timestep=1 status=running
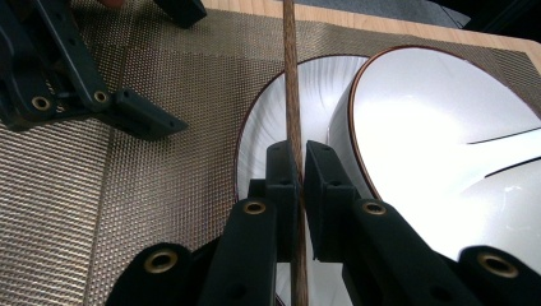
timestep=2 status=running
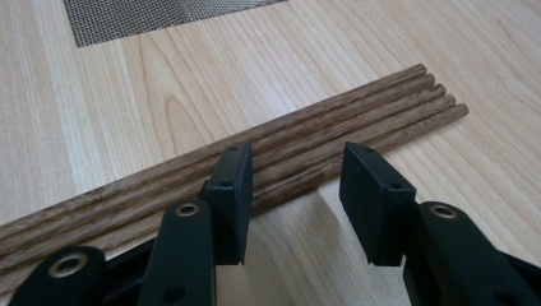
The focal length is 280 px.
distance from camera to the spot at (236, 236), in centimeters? Approx. 7.3 cm.
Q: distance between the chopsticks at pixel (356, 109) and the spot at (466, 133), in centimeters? Approx. 6.2 cm.
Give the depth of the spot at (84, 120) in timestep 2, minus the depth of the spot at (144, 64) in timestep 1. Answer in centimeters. -6.3 cm.
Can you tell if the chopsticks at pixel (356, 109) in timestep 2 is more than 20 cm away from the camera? No.
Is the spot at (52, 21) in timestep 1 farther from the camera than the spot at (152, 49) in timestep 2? No.
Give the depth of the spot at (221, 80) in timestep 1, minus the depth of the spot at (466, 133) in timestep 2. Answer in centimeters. 4.9 cm.
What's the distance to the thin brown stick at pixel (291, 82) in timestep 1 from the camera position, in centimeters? Approx. 12.1 cm.
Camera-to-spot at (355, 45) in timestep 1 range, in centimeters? Approx. 24.3 cm.
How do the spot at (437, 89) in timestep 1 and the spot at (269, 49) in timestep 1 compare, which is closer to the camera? The spot at (437, 89) in timestep 1.
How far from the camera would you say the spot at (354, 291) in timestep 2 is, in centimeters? Approx. 10.2 cm.
